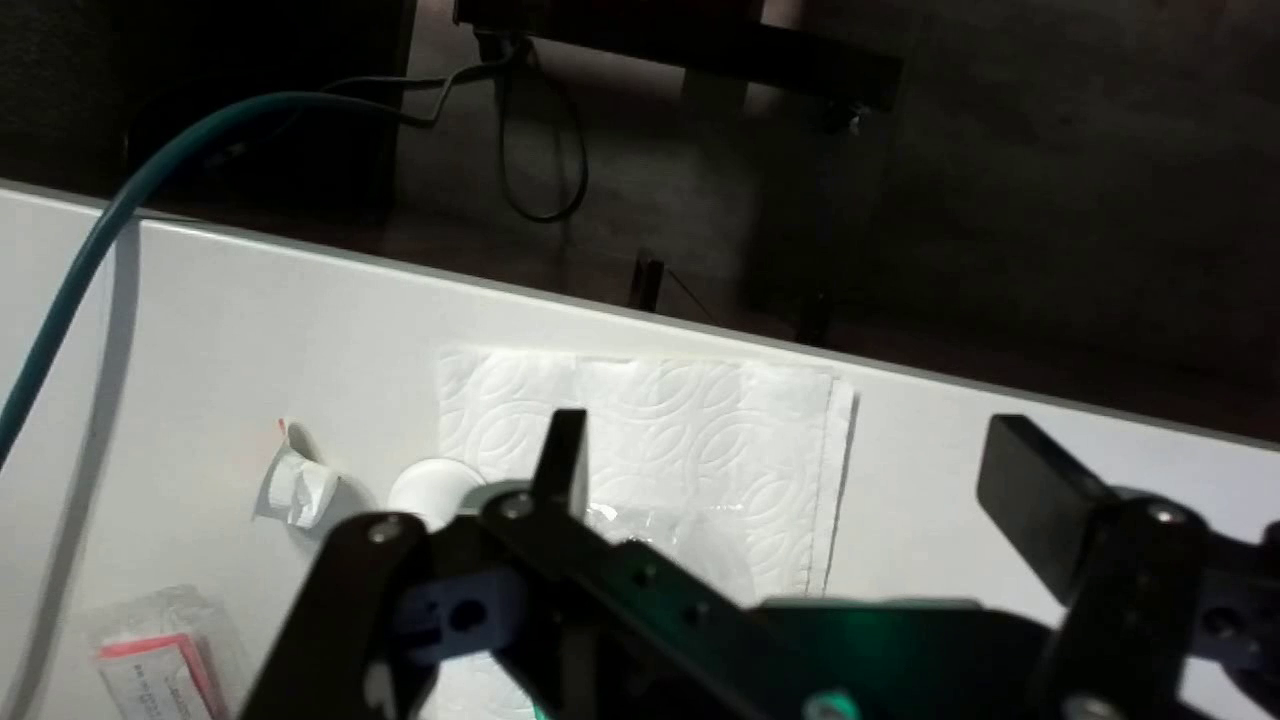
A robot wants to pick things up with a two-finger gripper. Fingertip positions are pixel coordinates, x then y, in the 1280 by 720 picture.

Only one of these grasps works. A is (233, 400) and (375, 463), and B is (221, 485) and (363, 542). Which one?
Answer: B

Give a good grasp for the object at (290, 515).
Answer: [[234, 484], [356, 531]]

